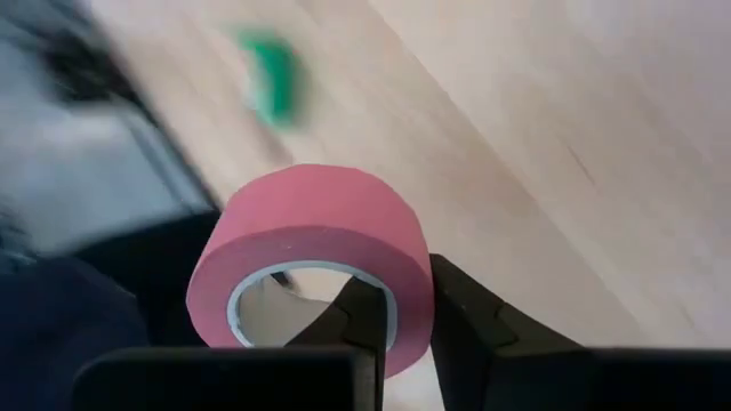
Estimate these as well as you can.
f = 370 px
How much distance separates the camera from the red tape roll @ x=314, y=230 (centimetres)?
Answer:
7.4cm
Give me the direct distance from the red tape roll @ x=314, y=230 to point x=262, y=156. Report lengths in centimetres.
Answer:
17.3cm
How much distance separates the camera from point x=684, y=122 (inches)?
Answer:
4.3in
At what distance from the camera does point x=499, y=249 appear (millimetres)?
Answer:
159mm
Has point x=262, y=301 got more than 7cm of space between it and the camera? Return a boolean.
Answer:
true
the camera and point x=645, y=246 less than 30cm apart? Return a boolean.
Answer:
true
